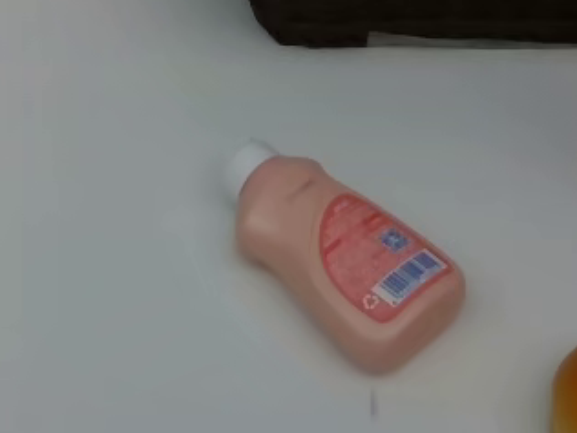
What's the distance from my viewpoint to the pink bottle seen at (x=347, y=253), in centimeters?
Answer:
41.8 cm.
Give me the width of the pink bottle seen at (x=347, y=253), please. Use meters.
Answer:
0.047 m.
